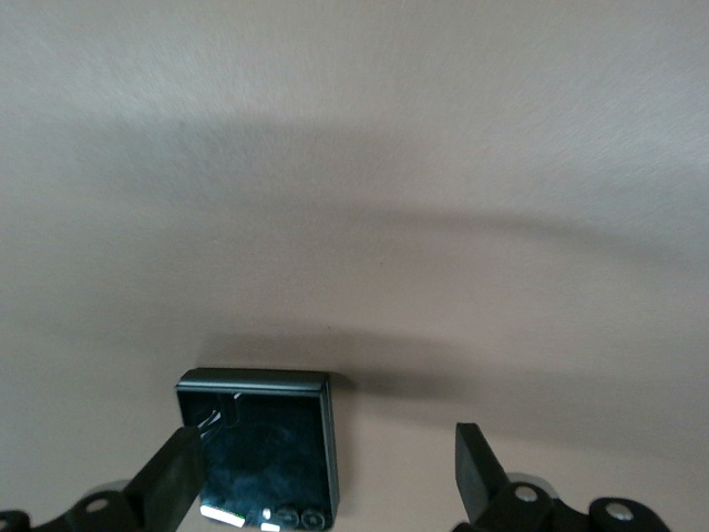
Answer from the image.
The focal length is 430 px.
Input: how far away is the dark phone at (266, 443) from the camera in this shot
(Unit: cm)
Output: 20.4 centimeters.
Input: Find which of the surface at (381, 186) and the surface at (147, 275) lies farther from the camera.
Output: It would be the surface at (147, 275).
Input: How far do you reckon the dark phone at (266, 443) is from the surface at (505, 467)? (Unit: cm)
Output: Roughly 11.4 centimeters in a straight line.
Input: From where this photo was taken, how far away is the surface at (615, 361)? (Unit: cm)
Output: 17.9 centimeters or so.
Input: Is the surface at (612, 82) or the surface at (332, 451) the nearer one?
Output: Should be the surface at (612, 82).
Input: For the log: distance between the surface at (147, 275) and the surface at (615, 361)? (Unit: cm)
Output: I get 21.3 centimeters.
